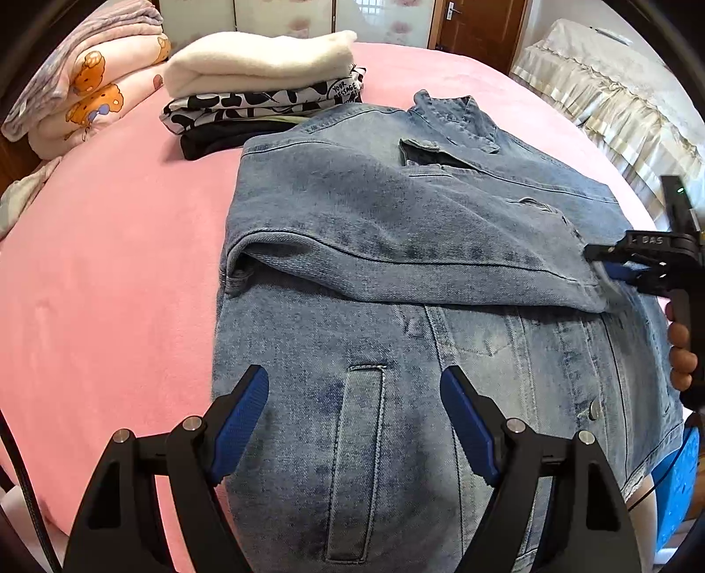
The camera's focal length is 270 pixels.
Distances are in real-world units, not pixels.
the spot at x=435, y=127 distance from the spot at x=245, y=386 - 39.5cm
the spot at x=450, y=202 ↔ the spot at x=409, y=471 distance - 20.2cm
camera distance difference the spot at x=435, y=127 vs the spot at x=243, y=351 - 16.0cm
Euclidean the spot at x=243, y=351–the spot at x=301, y=461 - 7.7cm
camera range to the spot at x=450, y=202 - 20.7cm
the spot at x=245, y=386 distance from viewpoint - 9.7cm
the spot at x=409, y=471 camera depth - 12.9cm
